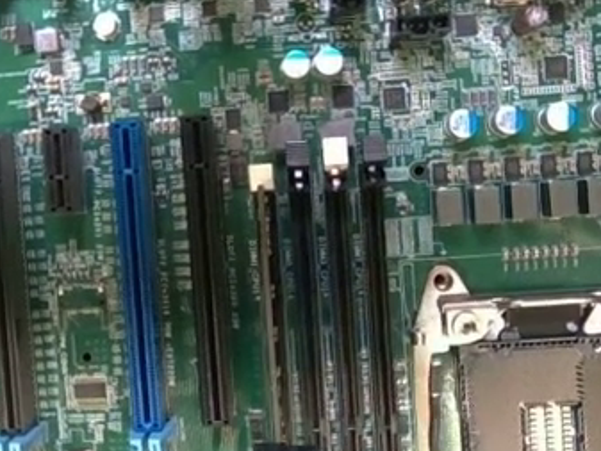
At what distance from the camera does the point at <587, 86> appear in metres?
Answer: 0.207 m
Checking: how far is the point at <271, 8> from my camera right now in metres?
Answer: 0.205 m
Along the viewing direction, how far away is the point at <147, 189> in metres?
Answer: 0.202 m
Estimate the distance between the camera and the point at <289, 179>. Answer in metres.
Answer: 0.195 m
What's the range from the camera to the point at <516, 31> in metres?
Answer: 0.204 m
